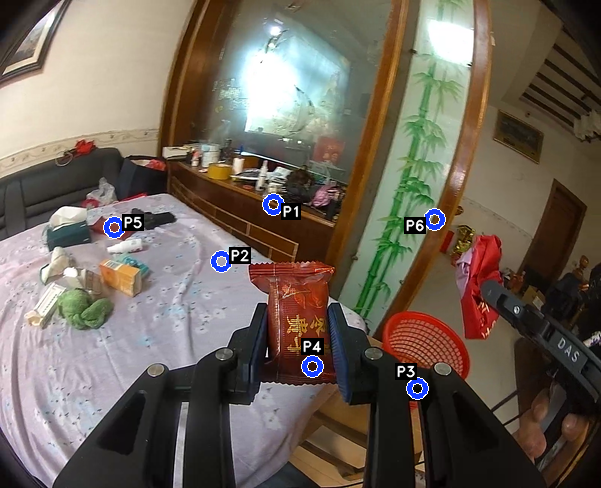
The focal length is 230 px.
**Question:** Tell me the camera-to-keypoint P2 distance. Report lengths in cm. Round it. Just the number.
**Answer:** 53

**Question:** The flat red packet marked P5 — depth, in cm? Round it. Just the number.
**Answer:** 50

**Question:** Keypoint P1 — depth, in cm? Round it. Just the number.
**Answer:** 74

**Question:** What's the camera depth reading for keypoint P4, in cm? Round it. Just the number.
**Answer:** 9

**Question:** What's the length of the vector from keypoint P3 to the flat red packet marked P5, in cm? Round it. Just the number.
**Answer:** 73

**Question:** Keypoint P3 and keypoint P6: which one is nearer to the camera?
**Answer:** keypoint P3

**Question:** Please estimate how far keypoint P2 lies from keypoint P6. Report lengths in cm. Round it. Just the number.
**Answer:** 54

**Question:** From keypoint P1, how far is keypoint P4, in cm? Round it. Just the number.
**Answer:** 69

